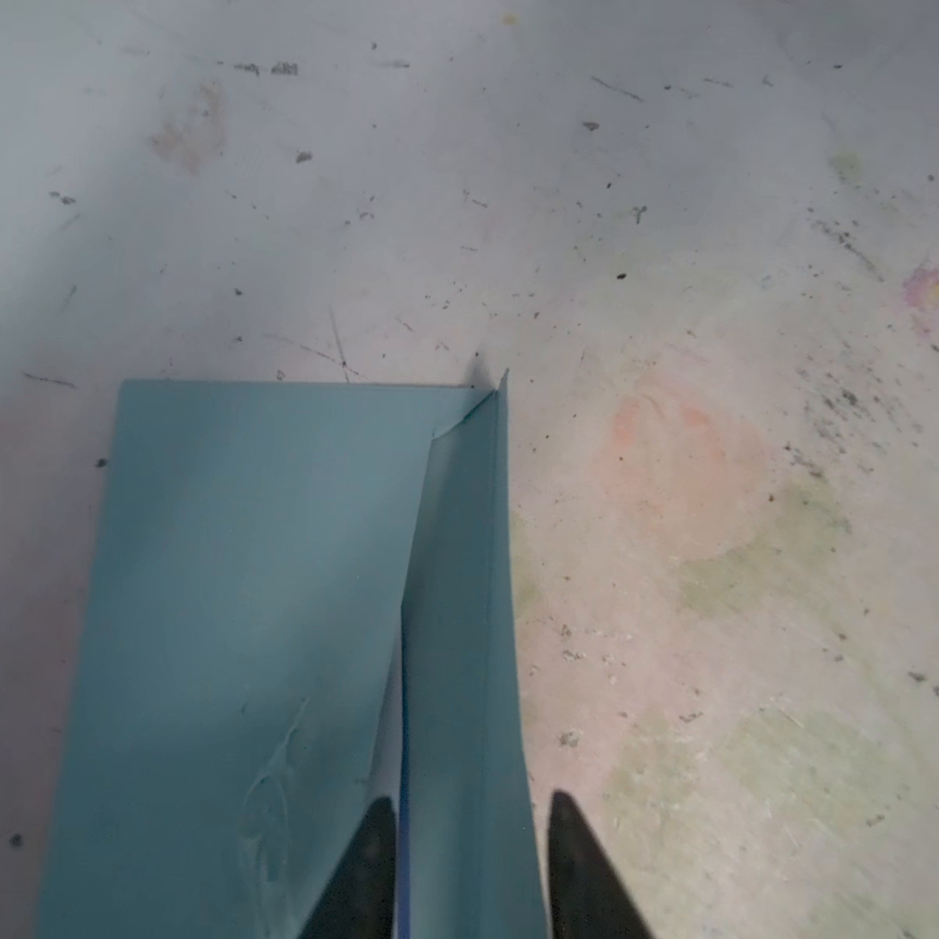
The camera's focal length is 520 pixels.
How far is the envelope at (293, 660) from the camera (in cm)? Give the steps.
Actual size ≈ 11.9 cm
Edge pixels: (78, 660), (514, 660)
Apparent size = 514 - 78 = 436 px
Distance = focal length * actual size / apparent size = 520 * 11.9 / 436 = 14.2 cm
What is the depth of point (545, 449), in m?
0.149
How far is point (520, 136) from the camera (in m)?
0.166
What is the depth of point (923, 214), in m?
0.156
